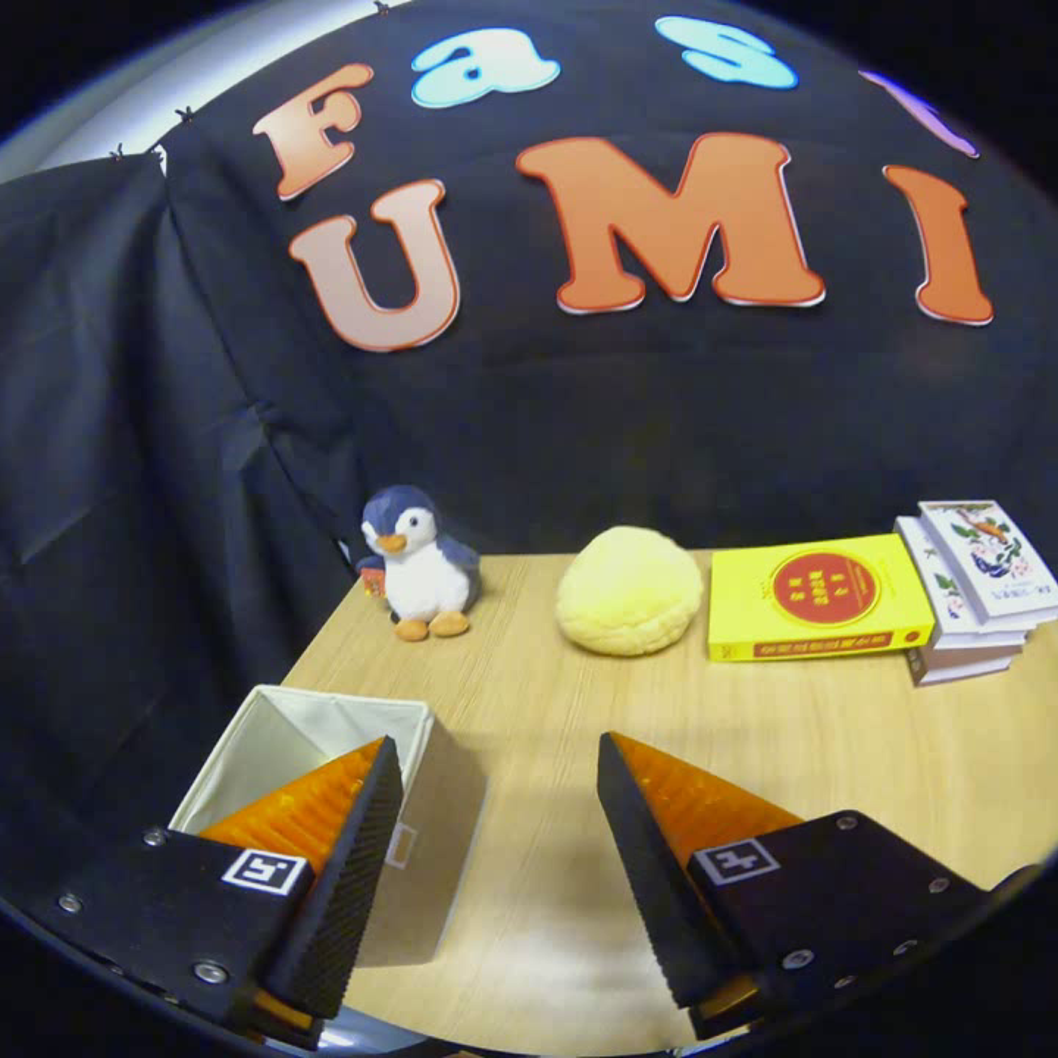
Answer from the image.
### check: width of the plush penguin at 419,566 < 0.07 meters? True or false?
false

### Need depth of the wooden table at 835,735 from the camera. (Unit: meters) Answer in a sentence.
The estimated depth of the wooden table at 835,735 from the camera is 0.357 meters.

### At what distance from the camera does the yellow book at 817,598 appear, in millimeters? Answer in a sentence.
Seen from the camera, the yellow book at 817,598 lies at a depth of 457 millimeters.

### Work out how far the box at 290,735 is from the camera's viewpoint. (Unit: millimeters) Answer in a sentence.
Along the camera's viewing axis, the box at 290,735 is 428 millimeters out.

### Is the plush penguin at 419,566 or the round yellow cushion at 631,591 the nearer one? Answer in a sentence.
For the plush penguin at 419,566 versus the round yellow cushion at 631,591, closer to the camera is the round yellow cushion.

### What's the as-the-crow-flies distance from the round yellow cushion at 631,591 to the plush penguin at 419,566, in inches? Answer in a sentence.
distance from the round yellow cushion at 631,591 to the plush penguin at 419,566 is roughly 11.0 inches

